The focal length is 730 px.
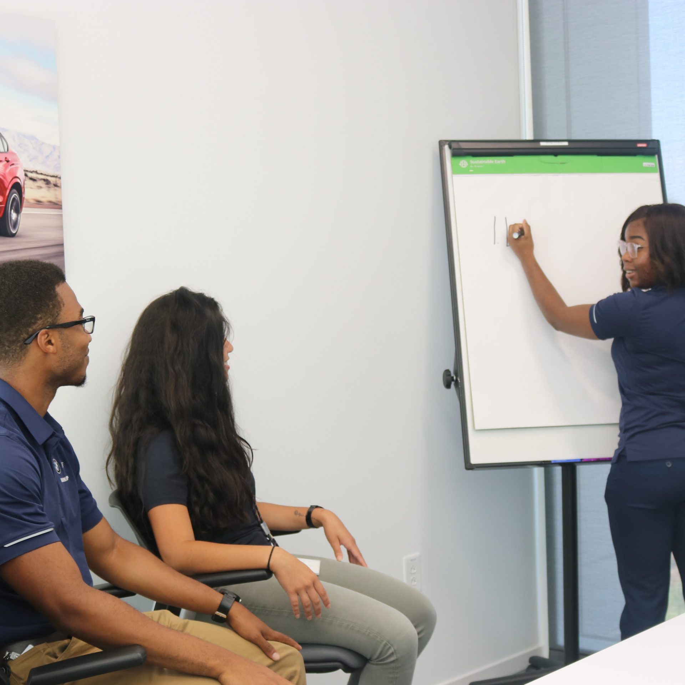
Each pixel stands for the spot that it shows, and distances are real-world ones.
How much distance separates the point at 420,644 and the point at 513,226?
1.43 meters

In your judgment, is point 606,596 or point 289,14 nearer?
point 289,14

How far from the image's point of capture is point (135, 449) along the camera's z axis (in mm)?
1735

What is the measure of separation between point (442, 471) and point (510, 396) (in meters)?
0.42

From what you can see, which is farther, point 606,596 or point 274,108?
point 606,596

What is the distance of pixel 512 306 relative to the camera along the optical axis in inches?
102

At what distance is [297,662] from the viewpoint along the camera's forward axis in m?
1.48

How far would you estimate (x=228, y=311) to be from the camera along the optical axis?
2191mm

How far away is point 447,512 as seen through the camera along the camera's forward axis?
2766 millimetres

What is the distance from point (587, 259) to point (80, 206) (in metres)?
1.72

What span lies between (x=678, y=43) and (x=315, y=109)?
1.46 m

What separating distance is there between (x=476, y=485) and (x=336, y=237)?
1145 millimetres

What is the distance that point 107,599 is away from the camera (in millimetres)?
1240

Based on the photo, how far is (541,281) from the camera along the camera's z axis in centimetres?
253

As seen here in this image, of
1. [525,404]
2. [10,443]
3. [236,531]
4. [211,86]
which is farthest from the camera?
[525,404]

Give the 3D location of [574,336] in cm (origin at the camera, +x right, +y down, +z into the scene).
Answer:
(81, -2, 254)

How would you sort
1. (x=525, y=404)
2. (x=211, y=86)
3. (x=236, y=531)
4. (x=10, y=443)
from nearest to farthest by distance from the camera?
(x=10, y=443) → (x=236, y=531) → (x=211, y=86) → (x=525, y=404)

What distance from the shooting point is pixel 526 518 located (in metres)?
3.04

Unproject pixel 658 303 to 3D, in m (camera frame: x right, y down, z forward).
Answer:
(0.95, -0.12, 2.18)

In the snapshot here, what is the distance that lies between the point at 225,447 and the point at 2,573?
0.68m

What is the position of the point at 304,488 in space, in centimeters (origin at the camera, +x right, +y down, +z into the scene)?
(-12, 47, 236)

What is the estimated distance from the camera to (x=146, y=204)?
2.01m
